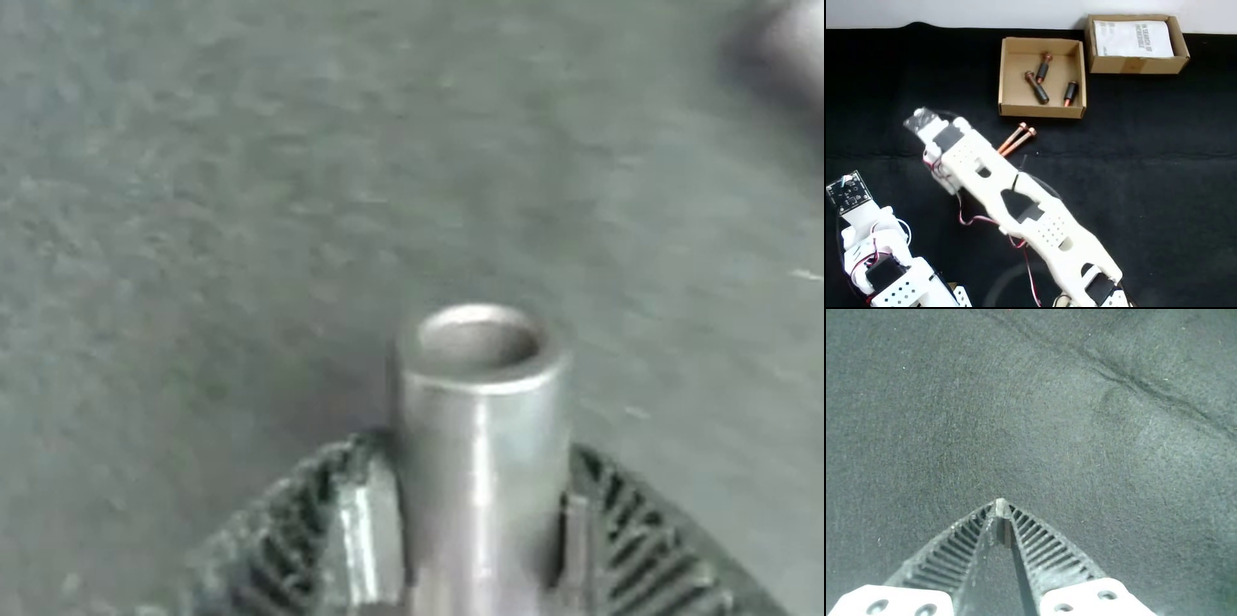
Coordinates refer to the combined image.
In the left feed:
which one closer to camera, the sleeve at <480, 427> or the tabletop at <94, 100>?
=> It's the sleeve.
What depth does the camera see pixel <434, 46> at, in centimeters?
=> Looks like 14.2 centimeters.
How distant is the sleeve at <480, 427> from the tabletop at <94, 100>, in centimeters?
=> Estimated: 7.2 centimeters.
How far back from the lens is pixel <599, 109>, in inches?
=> Roughly 5.6 inches from the viewpoint.
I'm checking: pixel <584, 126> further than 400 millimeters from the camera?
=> no
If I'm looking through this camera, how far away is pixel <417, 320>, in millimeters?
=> Approximately 125 millimeters.
